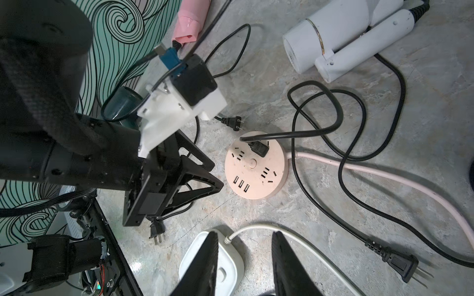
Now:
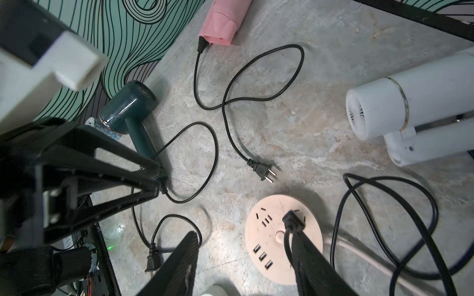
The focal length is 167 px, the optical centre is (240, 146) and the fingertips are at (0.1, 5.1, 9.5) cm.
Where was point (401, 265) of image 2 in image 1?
[345, 155]
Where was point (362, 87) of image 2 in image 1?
[289, 31]
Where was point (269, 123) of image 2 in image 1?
[235, 88]
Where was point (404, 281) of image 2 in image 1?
[350, 165]
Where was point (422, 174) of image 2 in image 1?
[350, 86]
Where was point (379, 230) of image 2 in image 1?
[328, 137]
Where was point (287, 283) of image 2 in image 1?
[262, 196]
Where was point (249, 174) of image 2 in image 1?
[225, 132]
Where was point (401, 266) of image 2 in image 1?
[346, 156]
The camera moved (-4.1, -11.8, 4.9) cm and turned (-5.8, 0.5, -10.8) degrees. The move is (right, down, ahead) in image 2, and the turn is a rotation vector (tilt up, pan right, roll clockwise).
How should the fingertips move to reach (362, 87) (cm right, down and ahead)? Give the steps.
Match in image 1: (289, 31)
Lens distortion: small, but non-square pixels can throw off triangulation
Estimated depth ≈ 21.1 cm
Right of the camera ≈ 15.4 cm
Down from the camera ≈ -7.0 cm
Offset = (right, down, depth) − fingertips = (15.4, -7.0, 21.1) − (0.1, 5.1, 9.5) = (15.3, -12.1, 11.6) cm
Would closing now pinch that exact spot? no
